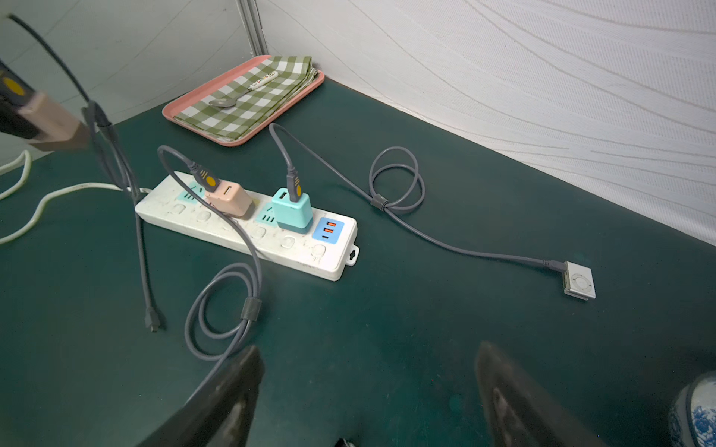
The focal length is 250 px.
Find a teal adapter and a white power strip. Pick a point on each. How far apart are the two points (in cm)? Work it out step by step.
Teal adapter: pixel (294, 213), depth: about 30.3 cm
White power strip: pixel (319, 253), depth: about 31.5 cm
Gap across the image: about 5.5 cm
Depth gap = 31.5 - 30.3 = 1.2 cm
Total distance = sqrt(gap across the image^2 + depth gap^2) = sqrt(5.5^2 + 1.2^2) = 5.6 cm
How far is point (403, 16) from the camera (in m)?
0.498
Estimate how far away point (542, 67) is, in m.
0.400
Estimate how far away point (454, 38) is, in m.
0.461
